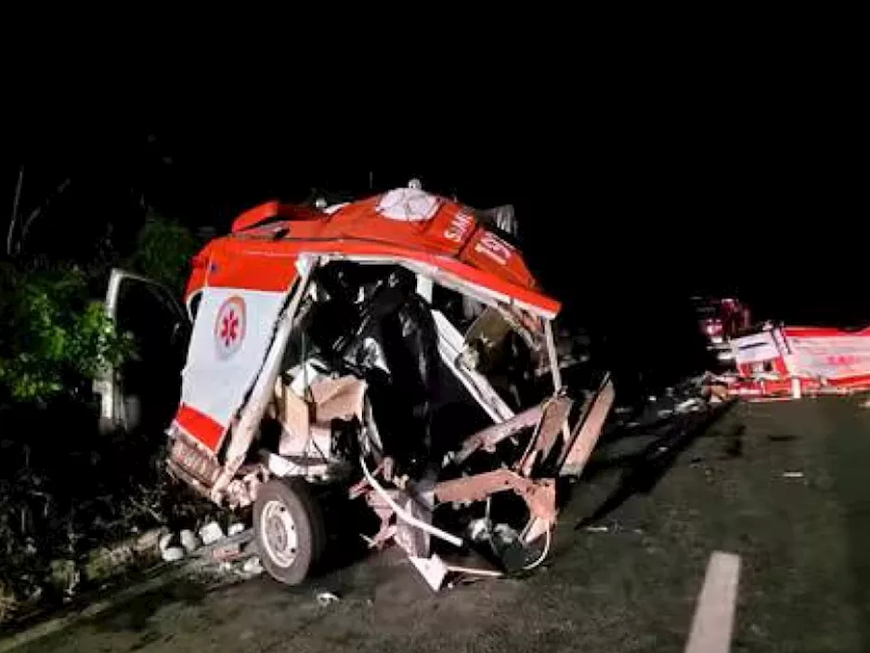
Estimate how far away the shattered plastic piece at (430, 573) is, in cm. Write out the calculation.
Edge pixels: (410, 555), (438, 591)
Actual size ≈ 28.0 cm
Apparent size = √((438 − 410)² + (591 − 555)²) = 46 px
Focal length ≈ 810 px
Depth = focal length × actual size / apparent size = 810 × 28.0 / 46 = 493.0 cm
